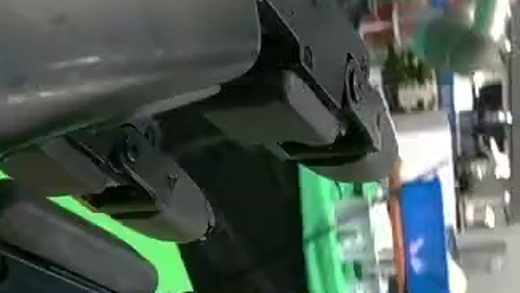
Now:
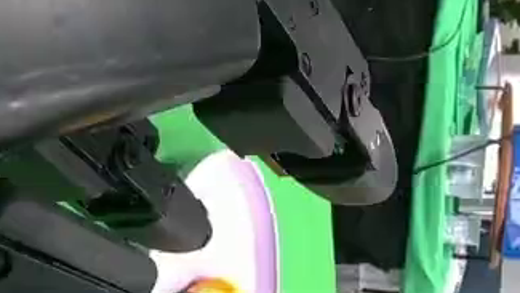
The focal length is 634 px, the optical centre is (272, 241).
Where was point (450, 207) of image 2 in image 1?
[350, 271]
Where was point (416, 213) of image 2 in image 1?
[314, 284]
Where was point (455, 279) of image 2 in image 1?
out of view
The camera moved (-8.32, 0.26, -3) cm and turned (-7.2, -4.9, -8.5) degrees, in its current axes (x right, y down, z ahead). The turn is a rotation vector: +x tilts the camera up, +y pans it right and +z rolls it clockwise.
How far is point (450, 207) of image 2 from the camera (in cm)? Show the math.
Match in image 1: (350, 271)
Lens distortion: small
Without the rotation = (350, 271) rotated by (7.2, 4.9, 8.5) degrees = (406, 207)
Shift in x = 406 - 450 = -44 px
Pixels from centre = 406 - 272 = 134 px
Depth = (focal length * move right - pixels from centre * move ahead) / shift = (634 * (-8.32) - 134 * (-3)) / (-44) = (-5274.88 - (-402)) / (-44) = -4872.88 / (-44) = 110.7 cm
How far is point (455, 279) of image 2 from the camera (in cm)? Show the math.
Match in image 1: out of view, so can't triangulate
Depth by eye ~ 159.6 cm
